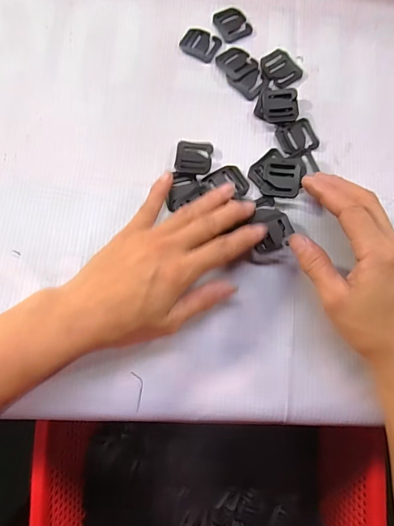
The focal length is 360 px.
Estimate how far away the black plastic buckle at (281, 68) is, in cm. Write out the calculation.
Edge pixels: (267, 54), (293, 83)
True size ~ 3.6 cm
Apparent size = sqrt((293 - 267)**2 + (83 - 54)**2) = 39 px
Distance from the camera = focal length * true size / apparent size = 360 * 3.6 / 39 = 33.2 cm
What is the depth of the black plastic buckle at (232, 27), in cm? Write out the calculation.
Edge pixels: (222, 9), (241, 39)
True size ~ 3.3 cm
Apparent size = sqrt((241 - 222)**2 + (39 - 9)**2) = 36 px
Distance from the camera = focal length * true size / apparent size = 360 * 3.3 / 36 = 33.0 cm
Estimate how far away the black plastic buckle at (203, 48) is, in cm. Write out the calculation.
Edge pixels: (183, 35), (216, 53)
True size ~ 3.5 cm
Apparent size = sqrt((216 - 183)**2 + (53 - 35)**2) = 38 px
Distance from the camera = focal length * true size / apparent size = 360 * 3.5 / 38 = 33.2 cm
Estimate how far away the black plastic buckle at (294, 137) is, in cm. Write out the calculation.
Edge pixels: (280, 146), (314, 132)
True size ~ 3.3 cm
Apparent size = sqrt((314 - 280)**2 + (146 - 132)**2) = 37 px
Distance from the camera = focal length * true size / apparent size = 360 * 3.3 / 37 = 32.1 cm
